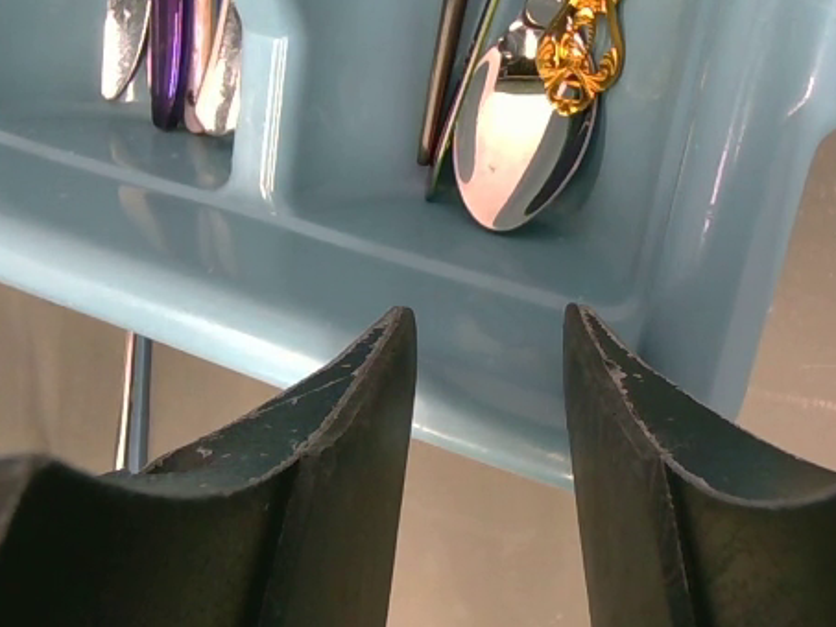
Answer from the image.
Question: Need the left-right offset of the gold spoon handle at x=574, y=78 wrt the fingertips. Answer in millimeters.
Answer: right: 23 millimeters

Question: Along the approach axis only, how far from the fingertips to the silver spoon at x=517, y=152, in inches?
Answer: about 3 inches

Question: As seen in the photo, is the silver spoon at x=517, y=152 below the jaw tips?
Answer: nope

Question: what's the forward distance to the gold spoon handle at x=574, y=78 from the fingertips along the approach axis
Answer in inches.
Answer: about 3 inches

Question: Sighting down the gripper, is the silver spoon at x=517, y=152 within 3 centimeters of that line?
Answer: yep

